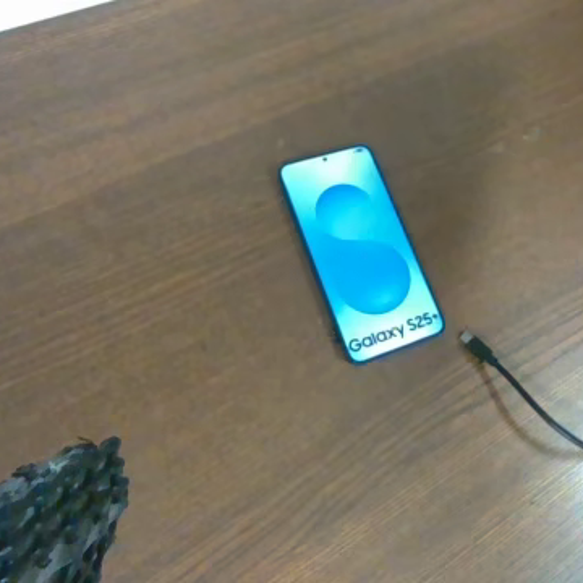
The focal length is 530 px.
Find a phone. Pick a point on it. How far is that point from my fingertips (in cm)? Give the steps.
Where the fingertips would meet: at (363, 478), depth ≈ 9.5 cm
Phone: at (384, 306), depth ≈ 37.3 cm
Forward = object depth - fingertip depth = 37.3 - 9.5 = 27.8 cm
Right of the fingertips ≈ 1.2 cm
Down from the fingertips ≈ -2.3 cm
Straight-line distance = sqrt(forward^2 + right^2 + down^2) = sqrt(27.8^2 + 1.2^2 + (-2.3)^2) = 27.9 cm
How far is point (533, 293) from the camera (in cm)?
41.1
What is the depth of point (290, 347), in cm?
36.0
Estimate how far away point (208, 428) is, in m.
0.334
